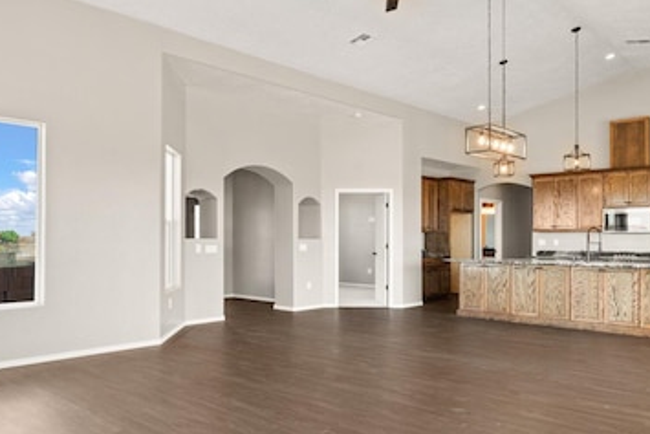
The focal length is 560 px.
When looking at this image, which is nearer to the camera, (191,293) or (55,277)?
(55,277)

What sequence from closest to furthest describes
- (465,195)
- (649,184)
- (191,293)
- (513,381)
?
(513,381)
(191,293)
(649,184)
(465,195)

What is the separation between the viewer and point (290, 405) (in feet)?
13.8

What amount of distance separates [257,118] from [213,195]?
5.10 feet

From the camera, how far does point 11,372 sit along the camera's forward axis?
5.03 m

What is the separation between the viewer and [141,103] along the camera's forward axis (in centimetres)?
637

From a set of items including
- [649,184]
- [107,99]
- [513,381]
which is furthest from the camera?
[649,184]

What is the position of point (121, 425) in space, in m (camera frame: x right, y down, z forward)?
(-1.37, 1.40, 3.66)

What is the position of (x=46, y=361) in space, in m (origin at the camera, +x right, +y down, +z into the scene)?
(-2.80, 1.46, 5.47)

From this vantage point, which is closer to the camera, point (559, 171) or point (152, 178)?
point (152, 178)

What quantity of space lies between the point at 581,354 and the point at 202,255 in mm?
5238

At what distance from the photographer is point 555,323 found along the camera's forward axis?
8.36 m

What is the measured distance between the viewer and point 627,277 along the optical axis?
774 centimetres

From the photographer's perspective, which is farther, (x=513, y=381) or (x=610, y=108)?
(x=610, y=108)

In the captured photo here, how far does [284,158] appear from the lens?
972 cm

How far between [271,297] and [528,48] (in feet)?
20.5

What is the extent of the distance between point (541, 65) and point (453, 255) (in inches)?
176

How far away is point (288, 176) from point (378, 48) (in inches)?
108

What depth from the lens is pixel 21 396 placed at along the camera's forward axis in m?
4.29

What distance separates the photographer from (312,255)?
10136 millimetres

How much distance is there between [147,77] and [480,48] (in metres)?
5.01

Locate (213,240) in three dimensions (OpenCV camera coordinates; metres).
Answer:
(-1.74, 0.37, 8.61)

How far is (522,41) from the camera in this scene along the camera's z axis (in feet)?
28.4
